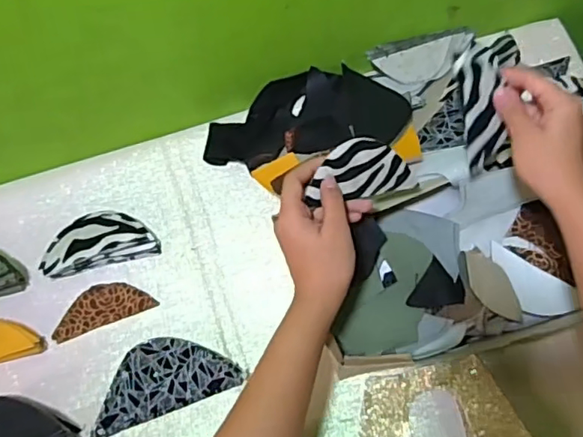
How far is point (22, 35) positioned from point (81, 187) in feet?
0.768

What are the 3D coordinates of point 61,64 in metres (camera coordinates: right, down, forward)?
(-0.197, -0.132, 0.500)

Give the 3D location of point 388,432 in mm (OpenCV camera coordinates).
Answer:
(98, 214, 559)

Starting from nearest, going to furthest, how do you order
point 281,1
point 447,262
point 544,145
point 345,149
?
1. point 544,145
2. point 345,149
3. point 281,1
4. point 447,262

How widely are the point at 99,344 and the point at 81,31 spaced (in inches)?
12.31

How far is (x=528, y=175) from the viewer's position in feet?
1.445

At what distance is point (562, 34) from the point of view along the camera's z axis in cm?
71.2

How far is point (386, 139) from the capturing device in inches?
23.87

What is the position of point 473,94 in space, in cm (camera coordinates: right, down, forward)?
(14.8, -10.0, 45.3)

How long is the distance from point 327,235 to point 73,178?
1.203 ft

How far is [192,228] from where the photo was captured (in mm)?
648

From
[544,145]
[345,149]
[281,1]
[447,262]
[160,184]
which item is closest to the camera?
[544,145]

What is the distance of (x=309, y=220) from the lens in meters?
0.457

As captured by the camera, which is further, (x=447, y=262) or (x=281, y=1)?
(x=447, y=262)

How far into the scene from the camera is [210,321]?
61.1 cm

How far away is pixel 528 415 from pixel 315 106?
0.406 metres

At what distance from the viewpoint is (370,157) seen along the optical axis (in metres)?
0.483

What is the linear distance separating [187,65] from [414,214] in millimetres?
278

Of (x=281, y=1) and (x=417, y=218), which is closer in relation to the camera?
(x=281, y=1)

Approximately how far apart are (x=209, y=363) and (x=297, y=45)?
0.347 metres

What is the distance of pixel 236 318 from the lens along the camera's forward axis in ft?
2.007

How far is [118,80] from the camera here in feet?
1.787

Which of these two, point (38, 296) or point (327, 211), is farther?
point (38, 296)
